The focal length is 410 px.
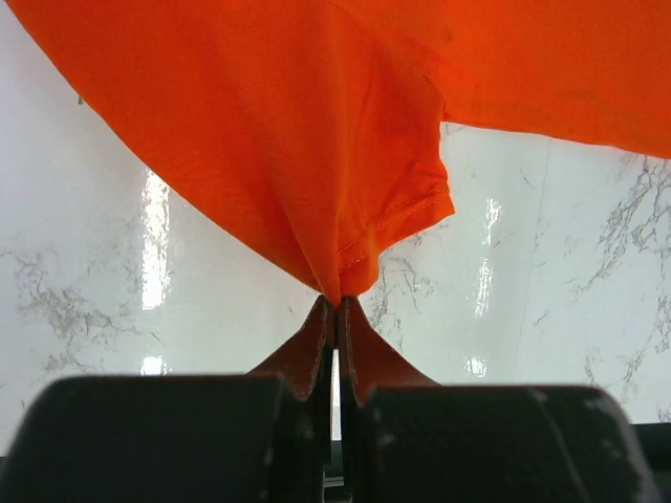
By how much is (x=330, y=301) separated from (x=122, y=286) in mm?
124

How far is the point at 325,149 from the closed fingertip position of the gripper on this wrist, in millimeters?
64

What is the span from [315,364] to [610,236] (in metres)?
0.259

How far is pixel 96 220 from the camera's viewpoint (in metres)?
0.197

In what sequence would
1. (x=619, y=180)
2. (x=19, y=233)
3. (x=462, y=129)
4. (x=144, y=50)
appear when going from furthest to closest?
1. (x=619, y=180)
2. (x=462, y=129)
3. (x=19, y=233)
4. (x=144, y=50)

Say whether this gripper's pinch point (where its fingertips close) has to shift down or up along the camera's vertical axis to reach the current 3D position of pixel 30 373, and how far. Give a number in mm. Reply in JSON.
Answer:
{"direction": "down", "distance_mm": 41}

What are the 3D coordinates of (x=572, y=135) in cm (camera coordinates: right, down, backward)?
(14.1, -7.1, -24.8)

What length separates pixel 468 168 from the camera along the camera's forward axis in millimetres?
237

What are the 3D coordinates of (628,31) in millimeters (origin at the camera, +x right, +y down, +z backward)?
(172, -132, -244)

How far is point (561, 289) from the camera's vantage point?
0.869ft

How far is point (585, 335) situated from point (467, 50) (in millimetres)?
200

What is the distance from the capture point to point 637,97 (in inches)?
9.94

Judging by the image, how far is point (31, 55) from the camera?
0.593 ft

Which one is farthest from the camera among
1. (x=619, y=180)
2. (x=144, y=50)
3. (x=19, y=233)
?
(x=619, y=180)

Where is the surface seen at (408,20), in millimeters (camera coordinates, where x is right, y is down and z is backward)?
(35, -121, -212)

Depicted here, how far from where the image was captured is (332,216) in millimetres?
169

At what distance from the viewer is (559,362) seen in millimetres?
274

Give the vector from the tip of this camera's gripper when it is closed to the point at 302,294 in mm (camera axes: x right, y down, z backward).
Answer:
(-20, 5, -77)

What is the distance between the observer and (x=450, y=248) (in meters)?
0.242

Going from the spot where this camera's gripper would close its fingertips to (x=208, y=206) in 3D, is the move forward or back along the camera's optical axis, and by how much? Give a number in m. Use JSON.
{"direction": "forward", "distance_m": 0.025}

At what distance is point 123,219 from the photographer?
20.0 centimetres

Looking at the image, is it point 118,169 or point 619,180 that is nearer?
point 118,169

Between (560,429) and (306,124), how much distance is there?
0.156 m

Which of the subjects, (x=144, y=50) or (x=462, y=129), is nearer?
(x=144, y=50)

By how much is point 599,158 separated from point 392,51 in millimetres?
150

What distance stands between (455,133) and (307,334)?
171 mm

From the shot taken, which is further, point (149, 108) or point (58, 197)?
point (58, 197)
